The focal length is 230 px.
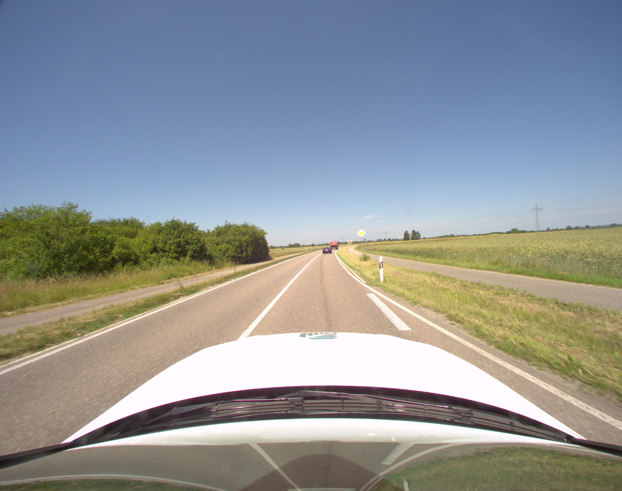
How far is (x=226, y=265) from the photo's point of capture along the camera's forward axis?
2754 centimetres

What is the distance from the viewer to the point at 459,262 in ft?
49.8

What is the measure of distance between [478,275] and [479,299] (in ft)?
15.2

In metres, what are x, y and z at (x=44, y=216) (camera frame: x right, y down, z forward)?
(-19.44, -1.95, 16.72)

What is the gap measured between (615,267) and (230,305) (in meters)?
12.8

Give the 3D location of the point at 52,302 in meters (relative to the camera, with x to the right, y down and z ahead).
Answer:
(-11.97, 2.62, 10.61)

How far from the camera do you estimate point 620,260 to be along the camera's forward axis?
319 inches

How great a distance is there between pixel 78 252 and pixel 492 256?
2614 cm

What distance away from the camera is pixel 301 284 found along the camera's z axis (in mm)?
9255

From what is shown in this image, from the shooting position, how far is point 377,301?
6.40 meters

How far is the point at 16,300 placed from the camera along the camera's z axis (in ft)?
31.2

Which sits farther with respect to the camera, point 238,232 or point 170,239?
point 238,232

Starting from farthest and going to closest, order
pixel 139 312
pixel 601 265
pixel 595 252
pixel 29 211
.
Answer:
1. pixel 29 211
2. pixel 595 252
3. pixel 601 265
4. pixel 139 312

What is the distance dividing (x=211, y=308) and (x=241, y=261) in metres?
25.7

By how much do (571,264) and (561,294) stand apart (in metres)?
4.52

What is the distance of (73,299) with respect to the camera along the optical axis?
11.0 m

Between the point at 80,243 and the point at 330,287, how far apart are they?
1891cm

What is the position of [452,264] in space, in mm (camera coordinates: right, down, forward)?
(8677, 1247, 14706)

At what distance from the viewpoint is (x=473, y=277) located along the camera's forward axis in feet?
32.2

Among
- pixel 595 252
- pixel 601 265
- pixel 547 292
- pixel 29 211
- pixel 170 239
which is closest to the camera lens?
pixel 547 292

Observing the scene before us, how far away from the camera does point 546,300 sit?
18.5 feet

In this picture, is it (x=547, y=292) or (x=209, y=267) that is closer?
(x=547, y=292)
